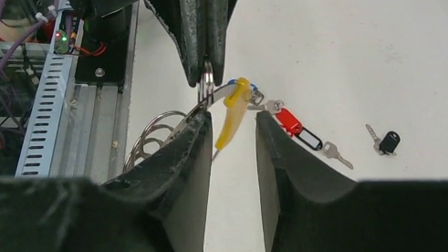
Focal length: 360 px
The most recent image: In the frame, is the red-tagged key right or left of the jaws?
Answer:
Right
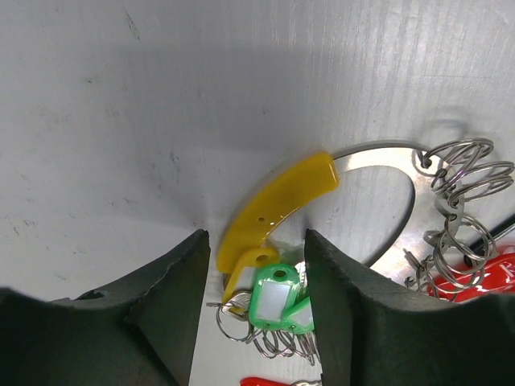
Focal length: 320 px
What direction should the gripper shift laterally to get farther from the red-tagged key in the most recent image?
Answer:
Left
